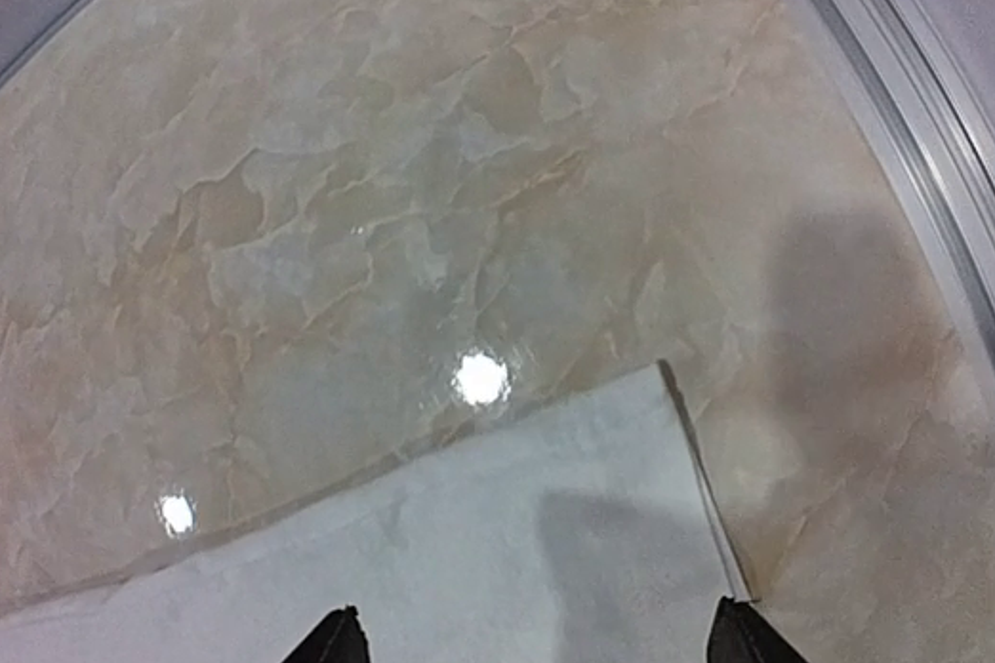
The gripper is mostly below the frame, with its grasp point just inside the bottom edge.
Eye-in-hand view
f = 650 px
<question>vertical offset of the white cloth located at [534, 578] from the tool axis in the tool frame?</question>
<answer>down: 5.4 centimeters</answer>
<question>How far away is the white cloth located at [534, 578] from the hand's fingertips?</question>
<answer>8.2 centimeters</answer>
